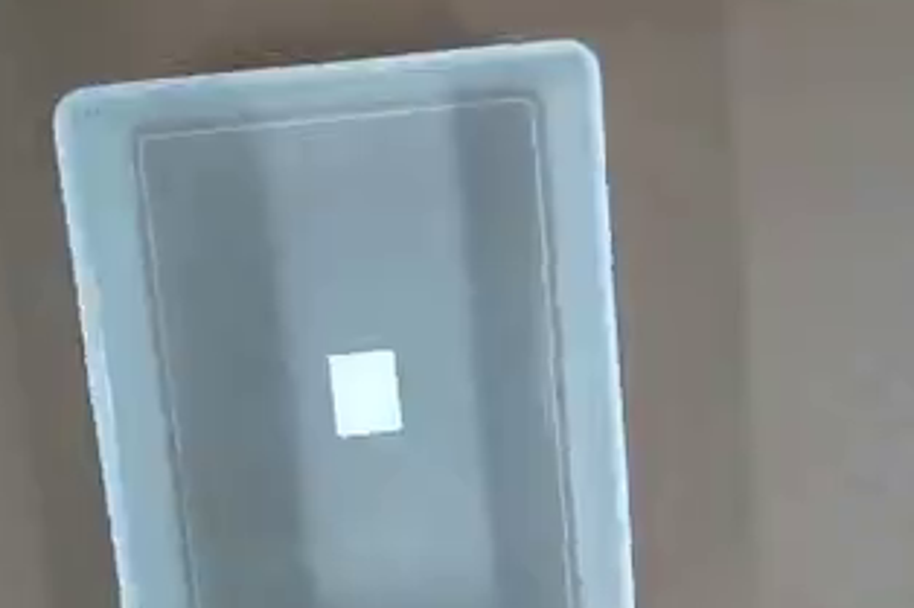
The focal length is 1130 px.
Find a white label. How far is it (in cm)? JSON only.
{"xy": [362, 379], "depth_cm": 61.3}
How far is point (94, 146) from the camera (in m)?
0.53
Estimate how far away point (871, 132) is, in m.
0.59
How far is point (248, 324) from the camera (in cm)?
60.9
